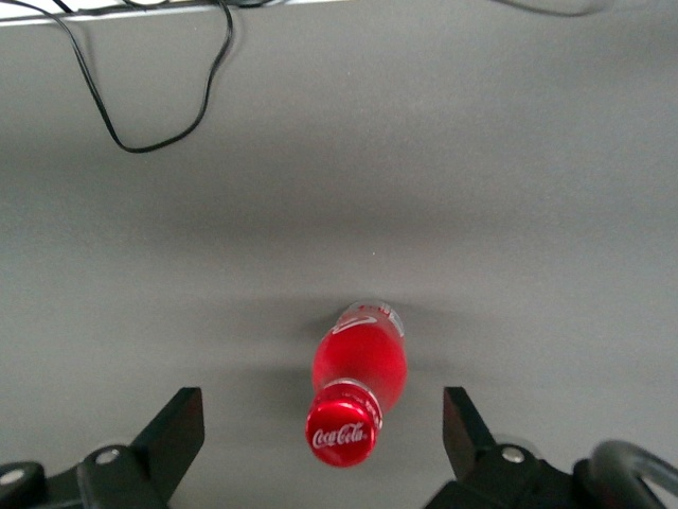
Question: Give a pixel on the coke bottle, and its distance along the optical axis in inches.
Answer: 359,385, 6.4 inches

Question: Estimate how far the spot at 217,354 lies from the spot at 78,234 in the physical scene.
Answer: 6.4 inches.

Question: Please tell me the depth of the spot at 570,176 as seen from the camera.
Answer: 12.3 inches.

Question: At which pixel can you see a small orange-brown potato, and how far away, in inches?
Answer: No small orange-brown potato visible.

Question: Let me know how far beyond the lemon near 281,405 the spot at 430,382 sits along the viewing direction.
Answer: Not found.

